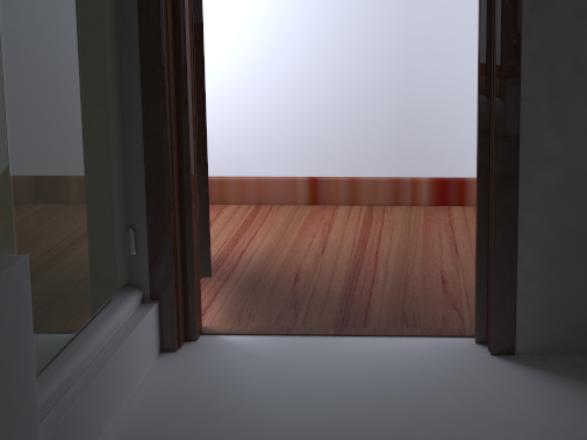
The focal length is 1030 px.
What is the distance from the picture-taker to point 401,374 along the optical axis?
234cm

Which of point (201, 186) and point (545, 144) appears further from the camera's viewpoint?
point (201, 186)

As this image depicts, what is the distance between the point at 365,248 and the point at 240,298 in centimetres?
62

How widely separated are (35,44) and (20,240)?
347 mm

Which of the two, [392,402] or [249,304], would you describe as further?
[249,304]

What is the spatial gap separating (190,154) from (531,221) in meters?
0.82

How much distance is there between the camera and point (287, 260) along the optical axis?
3.27 meters

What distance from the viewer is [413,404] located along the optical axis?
2182 millimetres

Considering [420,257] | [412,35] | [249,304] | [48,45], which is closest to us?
[48,45]

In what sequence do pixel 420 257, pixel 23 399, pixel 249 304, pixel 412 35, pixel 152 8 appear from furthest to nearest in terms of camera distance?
pixel 412 35 > pixel 420 257 > pixel 249 304 > pixel 152 8 > pixel 23 399

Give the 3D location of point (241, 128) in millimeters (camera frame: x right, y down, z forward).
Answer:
(-200, -353, 4006)

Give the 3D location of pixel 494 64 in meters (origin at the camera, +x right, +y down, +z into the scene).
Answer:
(0.45, -0.35, 2.29)

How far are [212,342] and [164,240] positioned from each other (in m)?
0.30

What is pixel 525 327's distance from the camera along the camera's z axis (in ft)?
7.91

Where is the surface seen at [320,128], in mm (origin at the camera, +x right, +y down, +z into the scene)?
(103, -351, 3965)

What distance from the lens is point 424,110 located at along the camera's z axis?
3897 mm

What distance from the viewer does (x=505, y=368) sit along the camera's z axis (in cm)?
235

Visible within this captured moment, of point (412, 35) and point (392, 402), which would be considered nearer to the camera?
point (392, 402)

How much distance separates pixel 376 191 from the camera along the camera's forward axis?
3.97 meters

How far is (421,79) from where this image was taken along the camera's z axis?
3.87 m

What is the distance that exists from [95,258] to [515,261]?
3.08 ft

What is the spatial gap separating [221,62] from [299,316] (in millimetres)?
1510

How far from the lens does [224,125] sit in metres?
4.01
